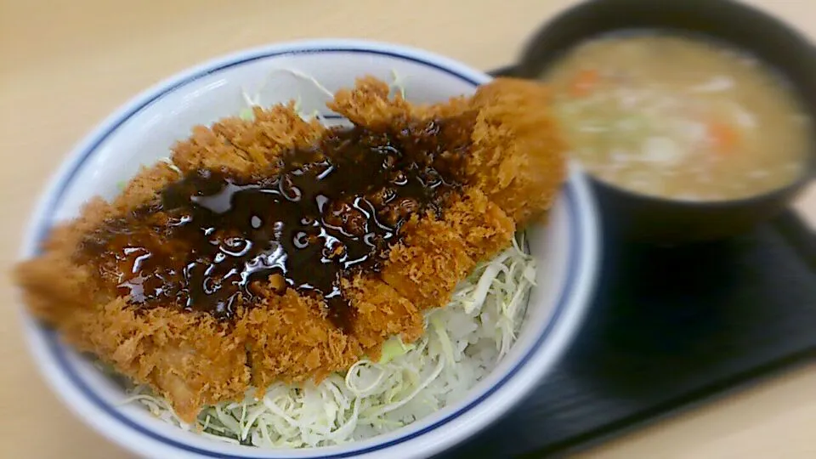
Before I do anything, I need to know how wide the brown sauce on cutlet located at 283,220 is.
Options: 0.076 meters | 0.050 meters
0.050 meters
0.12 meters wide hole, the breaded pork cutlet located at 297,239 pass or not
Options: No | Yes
Yes
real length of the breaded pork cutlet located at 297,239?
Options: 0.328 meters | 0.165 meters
0.165 meters
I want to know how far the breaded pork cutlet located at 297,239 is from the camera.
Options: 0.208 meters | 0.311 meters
0.311 meters
